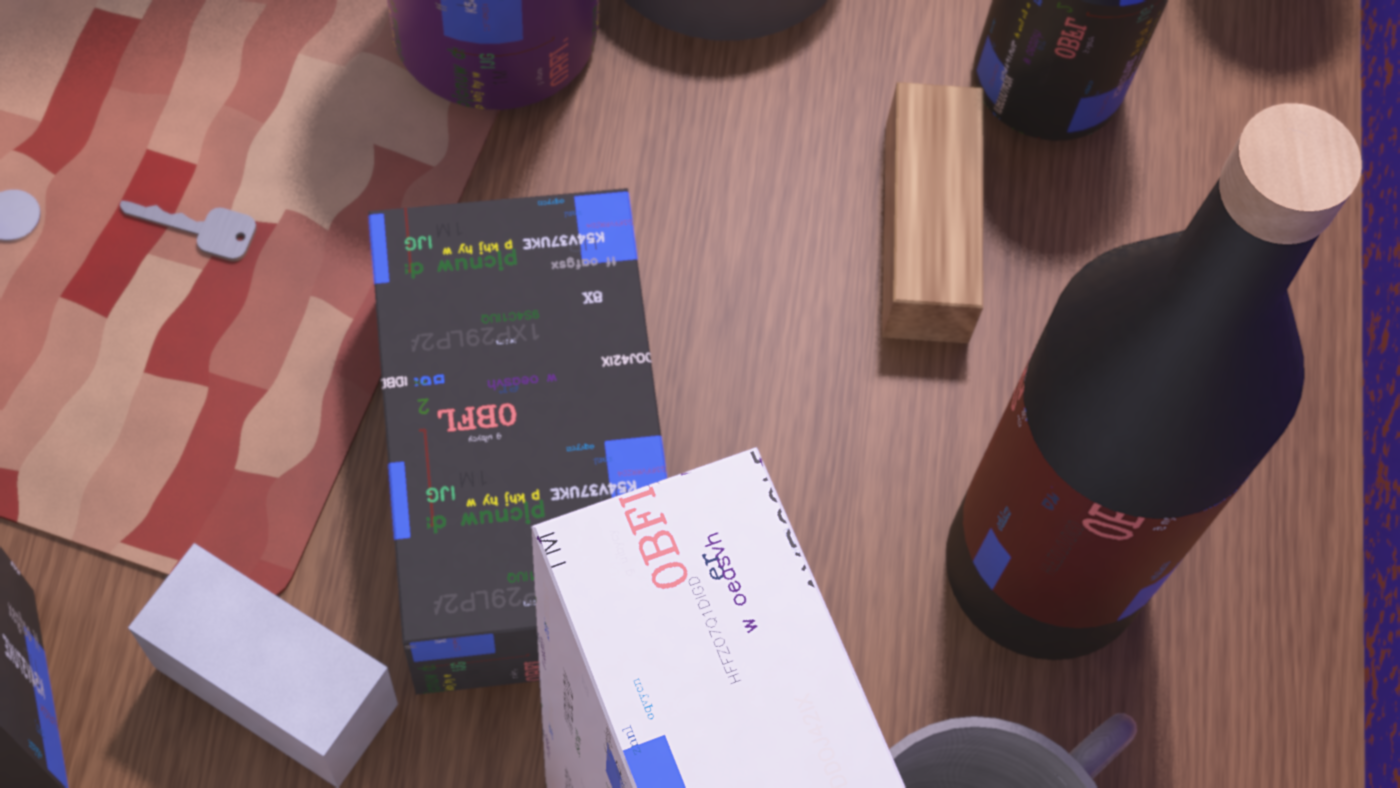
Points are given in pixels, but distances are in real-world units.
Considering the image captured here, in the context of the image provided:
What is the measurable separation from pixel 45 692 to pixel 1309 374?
19.20 inches

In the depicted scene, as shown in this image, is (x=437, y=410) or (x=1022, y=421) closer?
(x=1022, y=421)

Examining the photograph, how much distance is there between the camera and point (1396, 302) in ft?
2.607

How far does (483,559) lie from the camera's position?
704 millimetres

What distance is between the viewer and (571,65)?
83.7cm

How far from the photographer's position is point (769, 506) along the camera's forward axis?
503 millimetres

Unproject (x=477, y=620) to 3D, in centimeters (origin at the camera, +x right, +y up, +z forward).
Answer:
(-7.3, -7.5, 69.5)

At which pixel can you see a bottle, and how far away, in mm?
(1149, 400), 586 mm

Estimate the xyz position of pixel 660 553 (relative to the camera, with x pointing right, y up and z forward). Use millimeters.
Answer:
(-9, -38, 497)

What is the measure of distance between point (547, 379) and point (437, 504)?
0.059 meters

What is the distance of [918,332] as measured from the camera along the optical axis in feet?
2.666

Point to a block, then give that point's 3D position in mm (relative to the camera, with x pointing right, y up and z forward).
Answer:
[265, 664], at (-145, -90, 704)

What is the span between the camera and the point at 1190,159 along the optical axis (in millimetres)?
859

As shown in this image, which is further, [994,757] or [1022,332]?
[1022,332]

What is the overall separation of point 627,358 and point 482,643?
0.112 metres

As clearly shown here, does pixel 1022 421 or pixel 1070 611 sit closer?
pixel 1022 421

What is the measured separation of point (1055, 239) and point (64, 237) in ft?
1.275

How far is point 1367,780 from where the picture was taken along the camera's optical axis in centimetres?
75.6

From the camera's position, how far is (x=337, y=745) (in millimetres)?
702
